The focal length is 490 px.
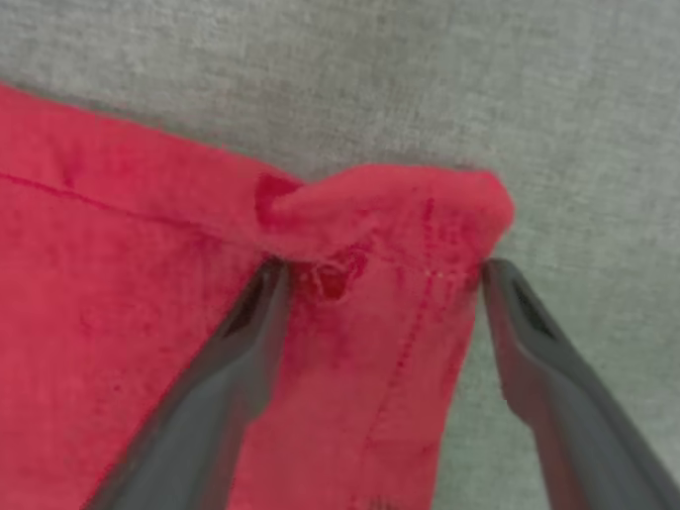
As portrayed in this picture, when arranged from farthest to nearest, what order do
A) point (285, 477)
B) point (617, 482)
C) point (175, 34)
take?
1. point (285, 477)
2. point (175, 34)
3. point (617, 482)

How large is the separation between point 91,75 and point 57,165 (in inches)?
0.67

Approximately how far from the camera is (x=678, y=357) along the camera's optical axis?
0.117 metres

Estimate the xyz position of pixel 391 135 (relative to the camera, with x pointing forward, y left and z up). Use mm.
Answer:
(96, -10, 24)

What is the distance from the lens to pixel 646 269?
109 mm

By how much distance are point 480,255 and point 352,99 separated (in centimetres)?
4.1

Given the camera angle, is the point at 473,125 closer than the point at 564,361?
No

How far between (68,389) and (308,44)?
0.274ft

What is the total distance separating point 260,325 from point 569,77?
79mm

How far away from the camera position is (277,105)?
93 mm

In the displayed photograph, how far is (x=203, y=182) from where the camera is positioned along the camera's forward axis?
91mm

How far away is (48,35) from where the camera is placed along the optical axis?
0.285 ft

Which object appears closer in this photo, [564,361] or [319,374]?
[564,361]

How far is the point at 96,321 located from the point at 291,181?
0.047m

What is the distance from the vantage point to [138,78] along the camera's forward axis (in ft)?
0.294

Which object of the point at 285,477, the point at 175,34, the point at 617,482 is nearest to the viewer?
the point at 617,482

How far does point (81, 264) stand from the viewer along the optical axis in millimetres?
96

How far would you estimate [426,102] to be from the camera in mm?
95

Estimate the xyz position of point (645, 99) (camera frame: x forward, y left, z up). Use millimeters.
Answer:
(99, -66, 34)

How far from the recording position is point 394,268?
0.326 ft

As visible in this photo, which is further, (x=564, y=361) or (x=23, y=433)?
(x=23, y=433)

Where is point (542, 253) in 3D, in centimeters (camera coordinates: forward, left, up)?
(10.5, -4.5, 0.0)
